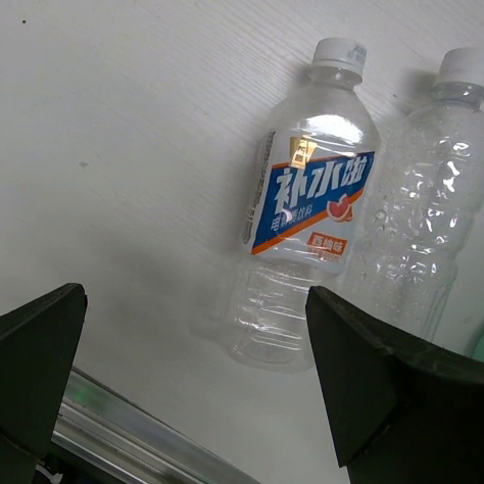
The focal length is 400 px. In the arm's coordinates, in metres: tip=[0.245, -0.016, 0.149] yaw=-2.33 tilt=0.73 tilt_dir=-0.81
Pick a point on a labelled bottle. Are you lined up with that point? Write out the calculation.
Labelled bottle: at (319, 147)
Spot straight below the gripper: (195, 242)
Gap right in the image ≈ 0.067 m
Gap up in the image ≈ 0.059 m
Image right, in the arm's axes = (cos(yaw), sin(yaw)) = (cos(-2.33), sin(-2.33)) = (-0.688, -0.725)
Image up, in the arm's axes = (-sin(yaw), cos(yaw)) = (0.725, -0.688)
Move = gap right × image right + gap up × image up = 0.067 × (-0.688, -0.725) + 0.059 × (0.725, -0.688) = (-0.003, -0.089) m
Target = tip + move = (0.245, -0.016) + (-0.003, -0.089) = (0.242, -0.105) m
Distance to move = √((-0.003)² + (-0.089)²) = 0.089 m
Lined up (within 0.02 m)? 0.089 ≥ 0.02, so no
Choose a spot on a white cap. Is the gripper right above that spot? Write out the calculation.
White cap: at (466, 65)
Spot straight below the gripper: (195, 242)
Gap right in the image ≈ 0.153 m
Gap up in the image ≈ 0.106 m
Image right, in the arm's axes = (cos(yaw), sin(yaw)) = (cos(-2.33), sin(-2.33)) = (-0.688, -0.725)
Image up, in the arm's axes = (-sin(yaw), cos(yaw)) = (0.725, -0.688)
Move = gap right × image right + gap up × image up = 0.153 × (-0.688, -0.725) + 0.106 × (0.725, -0.688) = (-0.028, -0.184) m
Target = tip + move = (0.245, -0.016) + (-0.028, -0.184) = (0.217, -0.200) m
Distance to move = √((-0.028)² + (-0.184)²) = 0.186 m
Lined up (within 0.02 m)? 0.186 ≥ 0.02, so no
